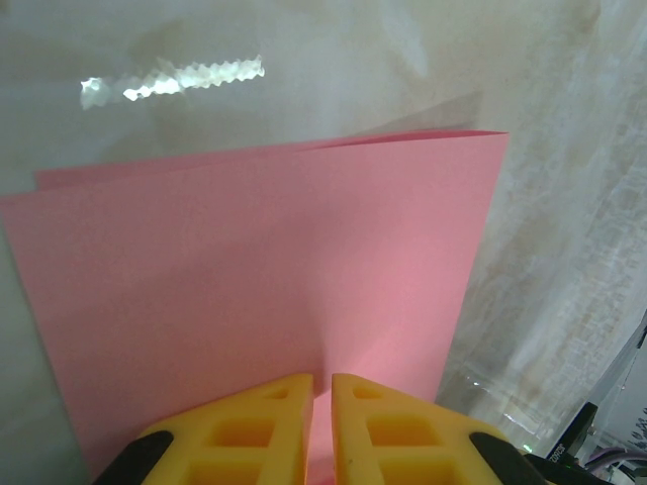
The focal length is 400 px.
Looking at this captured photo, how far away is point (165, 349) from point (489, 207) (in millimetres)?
100

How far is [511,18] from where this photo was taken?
9.5cm

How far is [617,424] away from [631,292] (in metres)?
0.433

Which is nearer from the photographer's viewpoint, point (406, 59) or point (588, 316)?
point (406, 59)

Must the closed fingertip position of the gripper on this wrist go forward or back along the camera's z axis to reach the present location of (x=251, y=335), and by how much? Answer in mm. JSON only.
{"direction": "back", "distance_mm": 19}

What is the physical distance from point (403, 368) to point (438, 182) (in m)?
0.057

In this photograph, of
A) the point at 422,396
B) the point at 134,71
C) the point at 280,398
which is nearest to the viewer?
the point at 134,71

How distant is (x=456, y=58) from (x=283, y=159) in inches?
1.98

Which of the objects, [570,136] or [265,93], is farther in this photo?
[570,136]

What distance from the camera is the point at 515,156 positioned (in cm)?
12.0

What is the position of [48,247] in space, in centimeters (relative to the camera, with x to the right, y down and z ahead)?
(-3.3, 0.0, 4.9)

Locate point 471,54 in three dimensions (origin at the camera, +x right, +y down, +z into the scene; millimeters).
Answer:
(35, -44, 90)

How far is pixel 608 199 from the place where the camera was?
203 mm

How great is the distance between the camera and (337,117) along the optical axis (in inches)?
2.81

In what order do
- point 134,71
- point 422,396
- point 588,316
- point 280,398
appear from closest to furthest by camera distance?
point 134,71 → point 280,398 → point 422,396 → point 588,316

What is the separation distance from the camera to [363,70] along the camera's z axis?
72mm

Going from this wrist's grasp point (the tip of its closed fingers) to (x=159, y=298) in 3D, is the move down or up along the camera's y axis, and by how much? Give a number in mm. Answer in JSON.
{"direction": "up", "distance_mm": 26}

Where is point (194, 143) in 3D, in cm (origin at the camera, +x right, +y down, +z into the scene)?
(-1.8, -1.5, 5.7)

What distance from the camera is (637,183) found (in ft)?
0.758

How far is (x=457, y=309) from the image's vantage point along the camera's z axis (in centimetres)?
12.8

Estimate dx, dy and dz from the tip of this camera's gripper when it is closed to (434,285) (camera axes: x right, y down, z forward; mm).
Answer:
(32, -23, 18)

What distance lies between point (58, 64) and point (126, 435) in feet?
0.186

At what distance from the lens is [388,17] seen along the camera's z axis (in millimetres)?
71

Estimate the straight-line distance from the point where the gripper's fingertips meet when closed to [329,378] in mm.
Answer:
4

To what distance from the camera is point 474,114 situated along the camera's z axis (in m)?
0.099

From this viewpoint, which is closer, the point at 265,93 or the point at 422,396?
the point at 265,93

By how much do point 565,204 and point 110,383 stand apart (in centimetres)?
17.5
